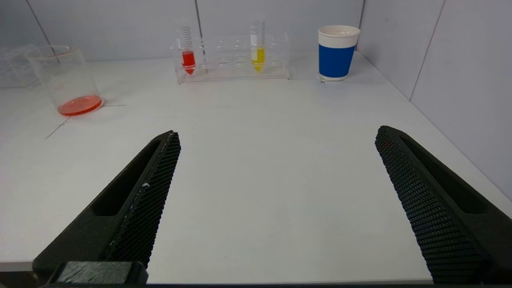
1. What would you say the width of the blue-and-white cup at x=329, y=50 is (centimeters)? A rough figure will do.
approximately 6 cm
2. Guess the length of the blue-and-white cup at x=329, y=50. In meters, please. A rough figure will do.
approximately 0.11 m
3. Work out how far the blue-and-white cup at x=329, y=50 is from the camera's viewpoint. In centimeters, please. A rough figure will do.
approximately 49 cm
